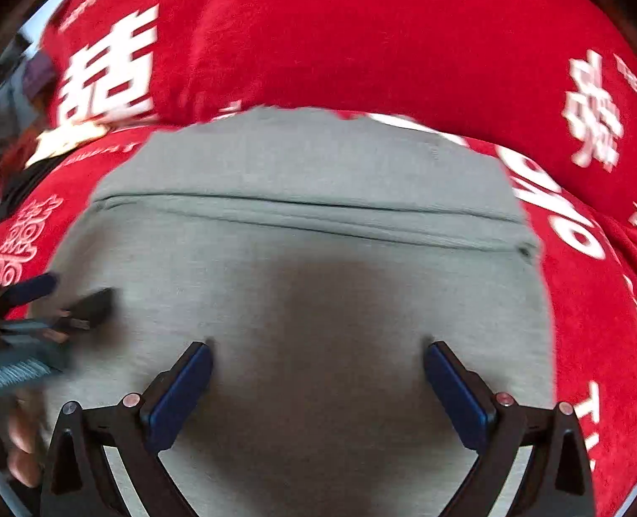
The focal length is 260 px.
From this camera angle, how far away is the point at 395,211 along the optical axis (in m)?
0.142

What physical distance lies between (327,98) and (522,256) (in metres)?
0.282

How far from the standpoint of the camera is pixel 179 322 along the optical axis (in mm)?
110

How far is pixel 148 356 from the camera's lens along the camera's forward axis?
99mm

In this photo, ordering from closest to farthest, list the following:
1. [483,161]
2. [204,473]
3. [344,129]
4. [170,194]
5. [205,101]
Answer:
[204,473] → [170,194] → [483,161] → [344,129] → [205,101]

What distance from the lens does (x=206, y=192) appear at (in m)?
0.150

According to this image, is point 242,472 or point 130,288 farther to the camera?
point 130,288

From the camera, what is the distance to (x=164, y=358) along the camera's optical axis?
99 mm

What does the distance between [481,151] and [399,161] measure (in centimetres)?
16.7

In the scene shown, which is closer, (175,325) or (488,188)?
(175,325)

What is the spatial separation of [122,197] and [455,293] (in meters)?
0.258

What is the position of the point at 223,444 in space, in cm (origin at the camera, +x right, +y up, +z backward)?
(-3.8, -7.5, -7.9)

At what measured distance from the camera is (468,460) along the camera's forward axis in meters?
0.070

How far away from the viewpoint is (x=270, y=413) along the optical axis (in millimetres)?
87

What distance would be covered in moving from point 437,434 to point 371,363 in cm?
4.4

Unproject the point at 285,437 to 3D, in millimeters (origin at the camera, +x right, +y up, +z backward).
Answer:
(-13, -69, -82)

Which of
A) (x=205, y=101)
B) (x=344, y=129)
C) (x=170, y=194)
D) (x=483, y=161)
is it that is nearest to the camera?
(x=170, y=194)

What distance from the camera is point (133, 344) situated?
0.334ft

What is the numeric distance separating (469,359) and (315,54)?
333 millimetres

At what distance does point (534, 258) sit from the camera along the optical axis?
12.9 centimetres

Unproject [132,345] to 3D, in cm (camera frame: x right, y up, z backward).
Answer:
(-9.6, -4.4, -10.1)

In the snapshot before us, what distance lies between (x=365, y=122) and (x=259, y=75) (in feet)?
0.517
